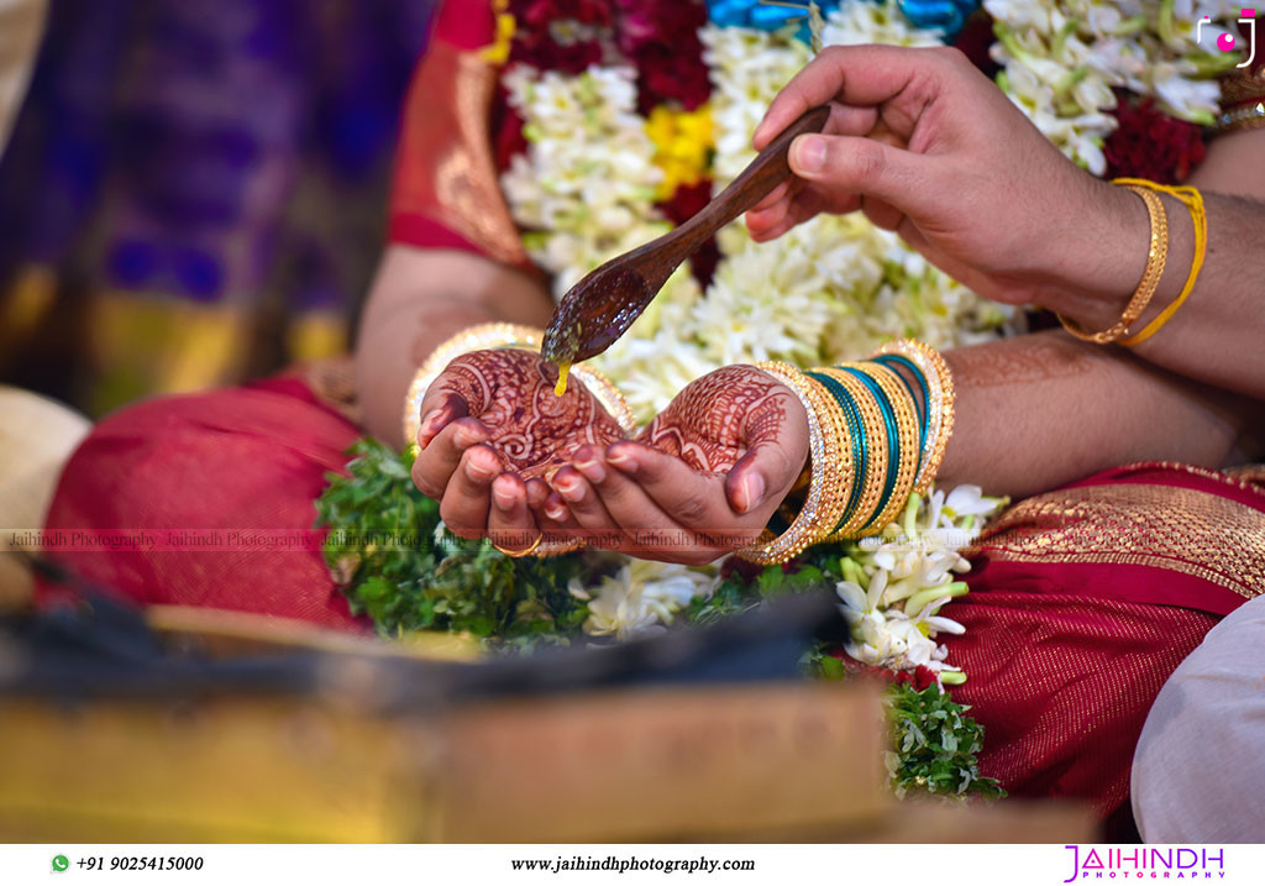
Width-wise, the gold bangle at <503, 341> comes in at 8 centimetres.
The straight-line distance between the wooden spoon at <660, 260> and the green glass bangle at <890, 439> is 11 centimetres.
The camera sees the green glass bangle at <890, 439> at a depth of 62 centimetres.
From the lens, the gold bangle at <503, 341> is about 69 centimetres away.
